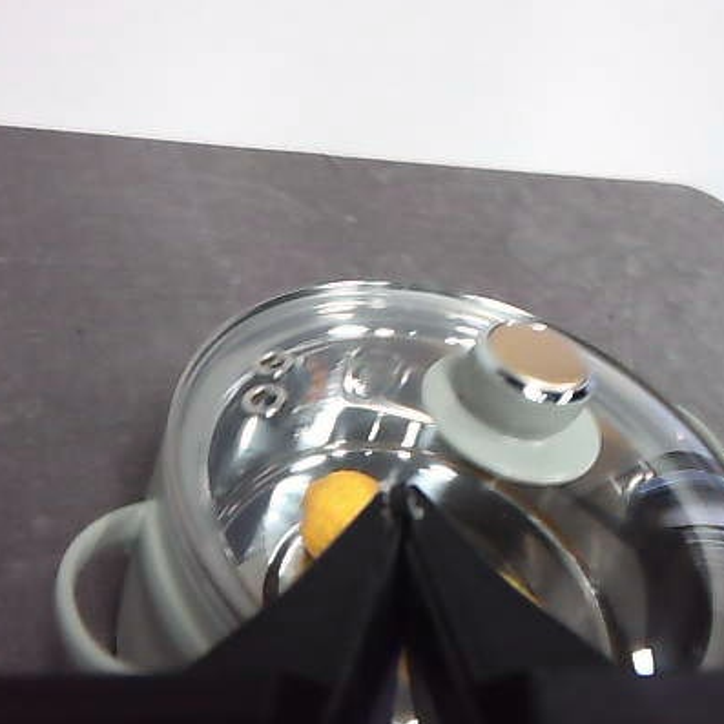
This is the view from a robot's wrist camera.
Q1. In this wrist-cam shot, is the corn at column 336, row 506 right of the fingers? Yes or no?
A1. No.

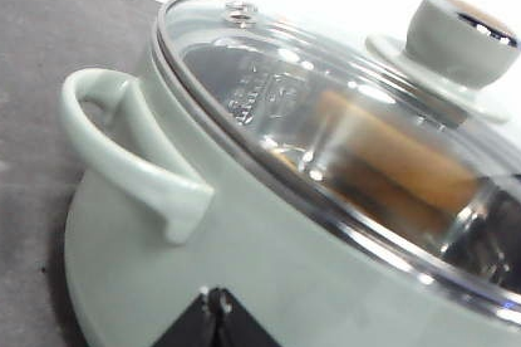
Q2. In this wrist-cam shot, is the knob at column 457, row 35 right of the fingers? Yes or no?
A2. Yes.

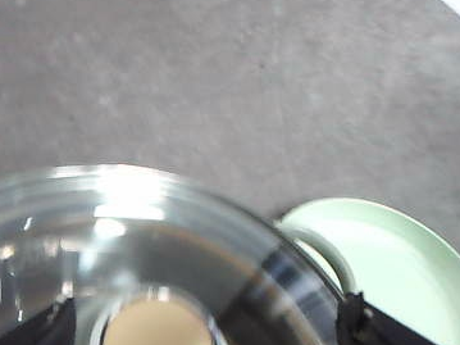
Q3. In this wrist-cam shot, is the lid at column 110, row 312 right of the fingers? Yes or no?
A3. No.

